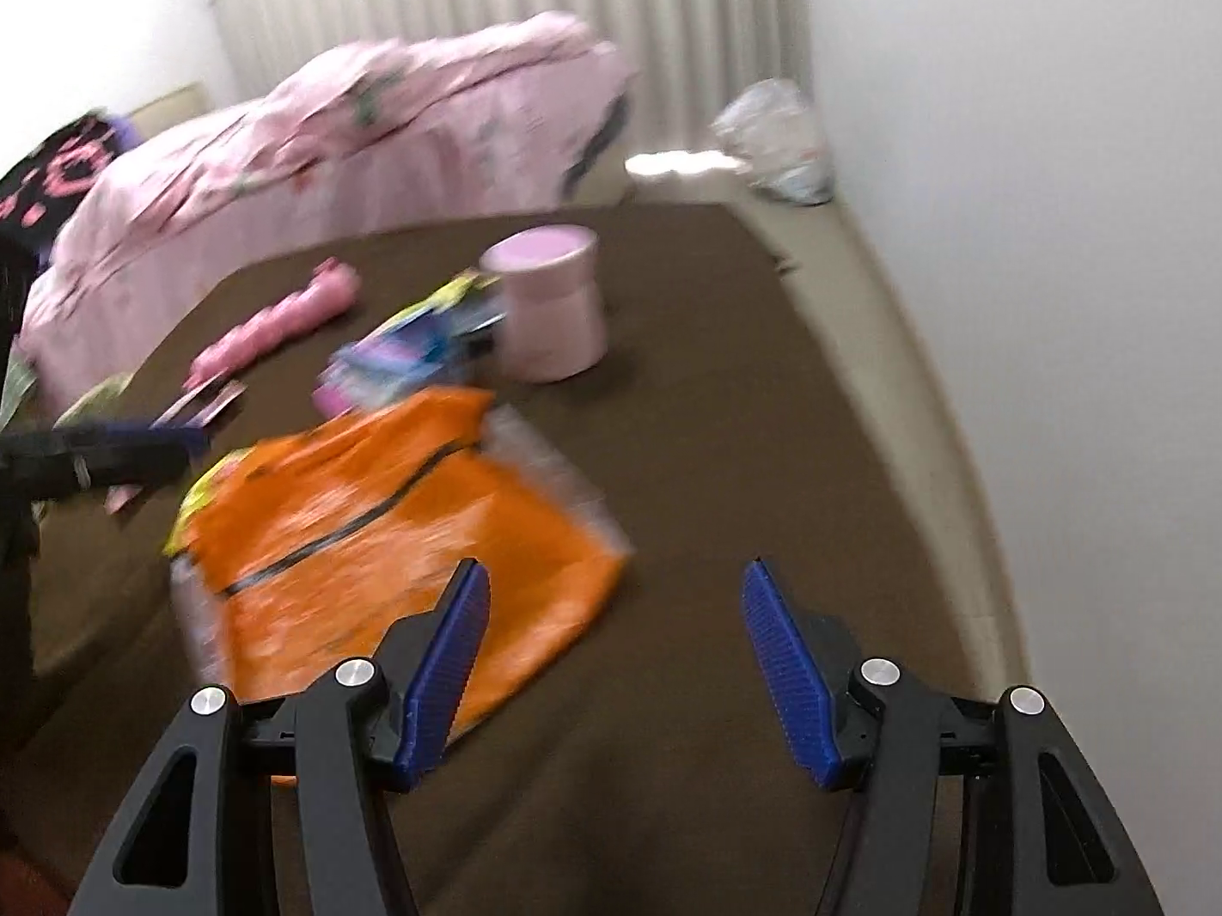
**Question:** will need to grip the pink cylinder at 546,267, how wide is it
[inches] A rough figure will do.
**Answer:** I'd estimate 2 in.

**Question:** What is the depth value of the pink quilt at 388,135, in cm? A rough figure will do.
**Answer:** It's about 49 cm away.

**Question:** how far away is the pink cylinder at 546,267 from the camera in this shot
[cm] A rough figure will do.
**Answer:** Estimated at 24 cm.

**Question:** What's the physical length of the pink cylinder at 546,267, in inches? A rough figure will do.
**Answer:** It measures roughly 3 in.

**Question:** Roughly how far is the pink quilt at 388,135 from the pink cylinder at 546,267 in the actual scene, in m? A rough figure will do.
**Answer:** Around 0.43 m, point to point.

